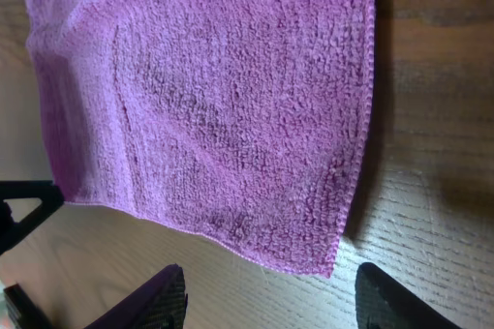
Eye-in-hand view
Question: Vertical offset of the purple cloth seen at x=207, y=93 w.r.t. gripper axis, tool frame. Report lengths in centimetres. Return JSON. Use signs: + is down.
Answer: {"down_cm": -4.2}

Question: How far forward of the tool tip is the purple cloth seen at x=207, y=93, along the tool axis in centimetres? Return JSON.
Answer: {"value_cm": 8.8}

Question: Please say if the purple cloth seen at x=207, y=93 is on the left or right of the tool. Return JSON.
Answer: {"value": "left"}

